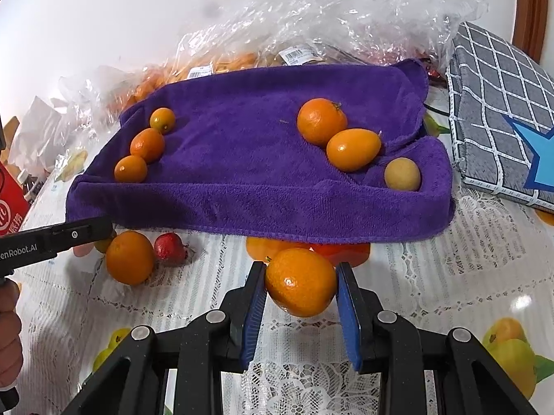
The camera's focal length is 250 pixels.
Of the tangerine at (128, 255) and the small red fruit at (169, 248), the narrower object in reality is the small red fruit.
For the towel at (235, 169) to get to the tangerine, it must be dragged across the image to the left.
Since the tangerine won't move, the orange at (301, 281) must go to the left in the image to meet it.
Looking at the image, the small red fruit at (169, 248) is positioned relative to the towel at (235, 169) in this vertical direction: down.
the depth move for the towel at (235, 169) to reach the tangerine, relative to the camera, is closer
